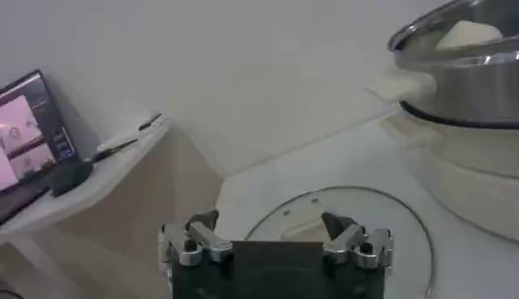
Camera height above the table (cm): 31
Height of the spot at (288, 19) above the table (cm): 29
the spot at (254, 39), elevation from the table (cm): 29
